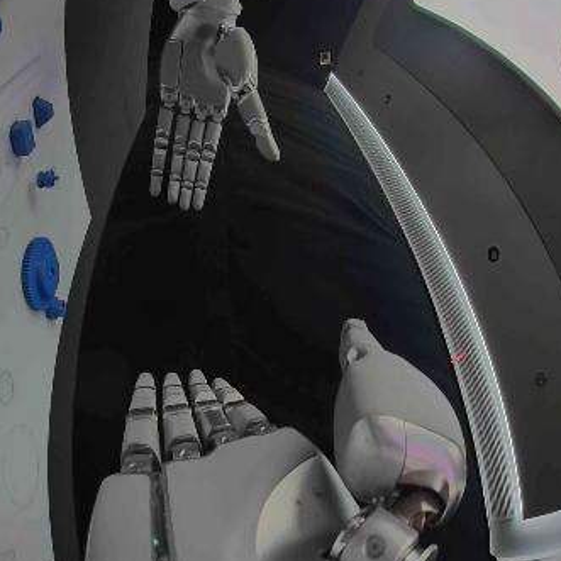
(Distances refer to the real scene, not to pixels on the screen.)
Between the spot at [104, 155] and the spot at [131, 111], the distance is 191 millimeters.
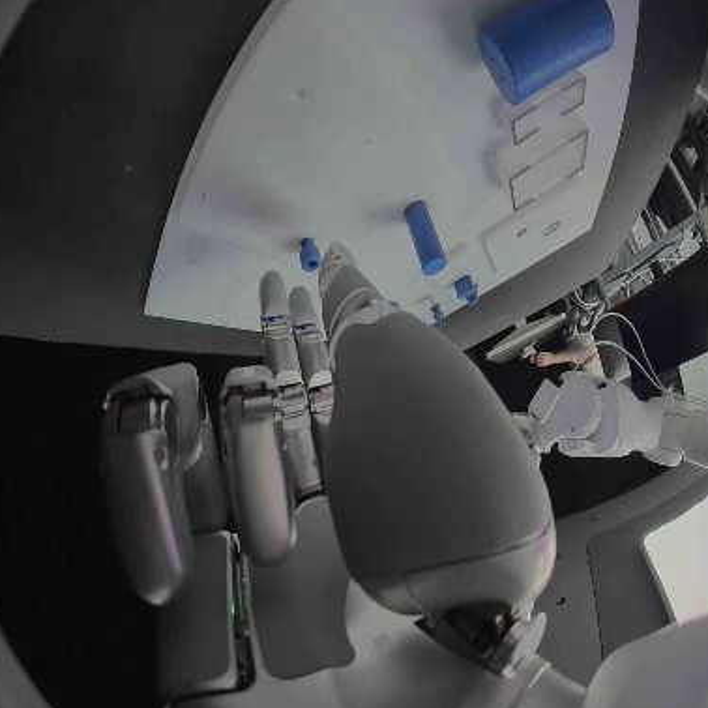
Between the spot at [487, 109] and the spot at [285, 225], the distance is 131 millimeters.
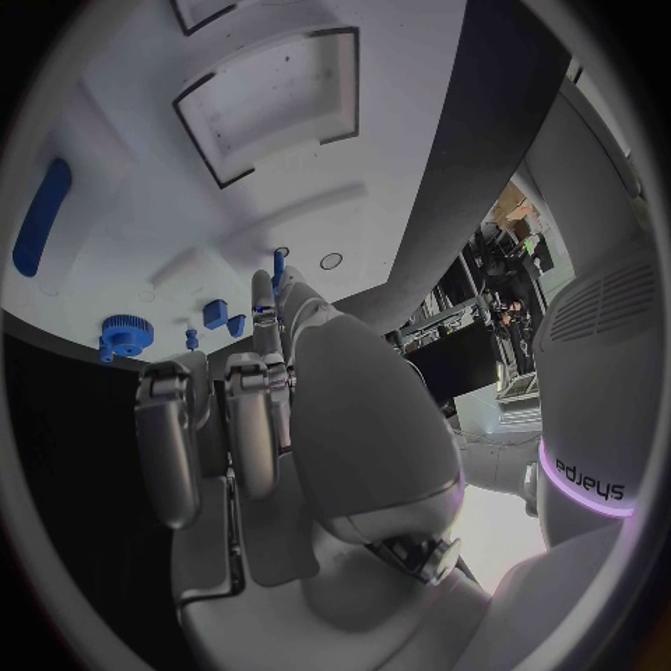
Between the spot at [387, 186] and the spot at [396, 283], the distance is 195 millimeters.
